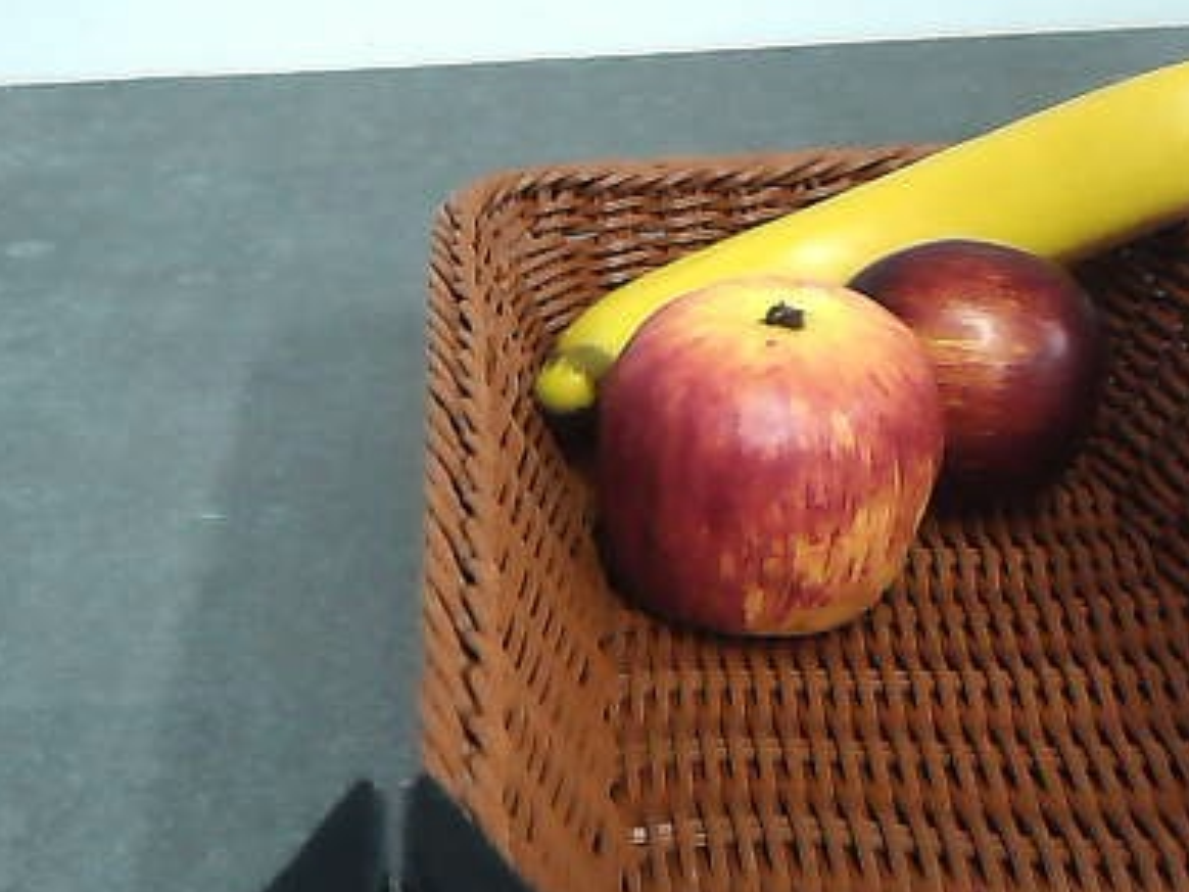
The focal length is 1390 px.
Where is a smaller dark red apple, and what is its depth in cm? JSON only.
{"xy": [1003, 317], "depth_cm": 30.6}
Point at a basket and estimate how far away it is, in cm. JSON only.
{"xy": [976, 859], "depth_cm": 25.2}
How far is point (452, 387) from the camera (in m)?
0.302
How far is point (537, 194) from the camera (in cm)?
39.8
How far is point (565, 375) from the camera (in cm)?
32.6
